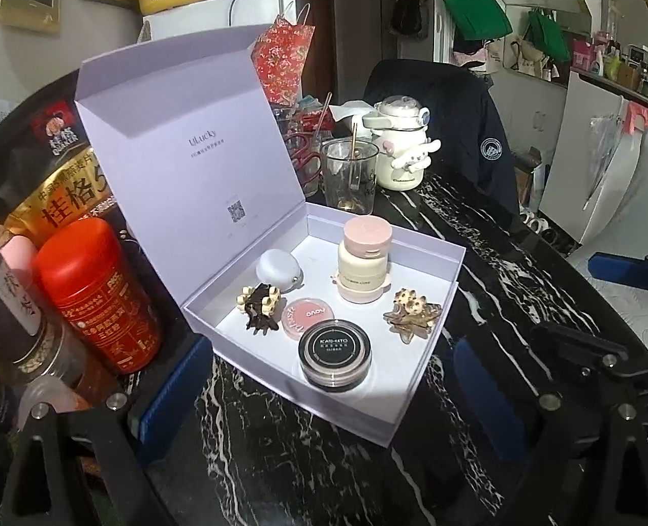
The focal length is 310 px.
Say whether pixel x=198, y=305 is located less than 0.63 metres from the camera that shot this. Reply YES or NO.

YES

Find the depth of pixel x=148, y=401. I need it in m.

It's roughly 0.072 metres from the lens.

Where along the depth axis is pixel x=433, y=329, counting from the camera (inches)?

Somewhere near 12.0 inches.

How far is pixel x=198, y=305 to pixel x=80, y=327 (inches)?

Just about 5.1 inches.

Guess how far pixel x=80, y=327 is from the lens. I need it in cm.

The camera is 22.4 centimetres from pixel x=80, y=327.

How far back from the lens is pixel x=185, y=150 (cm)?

Roughly 27.5 centimetres from the viewpoint.

